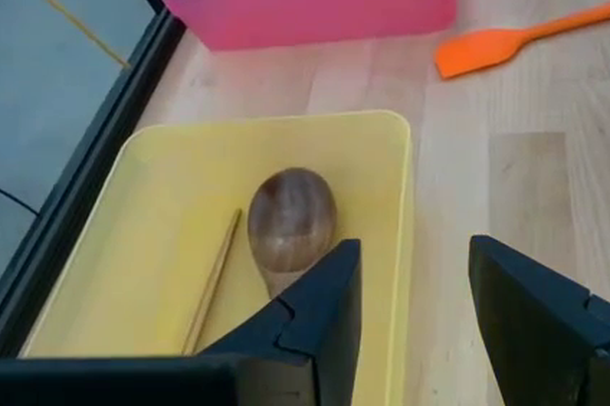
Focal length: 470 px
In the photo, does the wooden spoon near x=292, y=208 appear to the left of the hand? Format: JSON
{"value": true}
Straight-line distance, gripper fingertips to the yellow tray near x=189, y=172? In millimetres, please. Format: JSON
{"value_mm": 262}
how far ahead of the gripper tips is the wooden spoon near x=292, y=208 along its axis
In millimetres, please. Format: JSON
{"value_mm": 148}
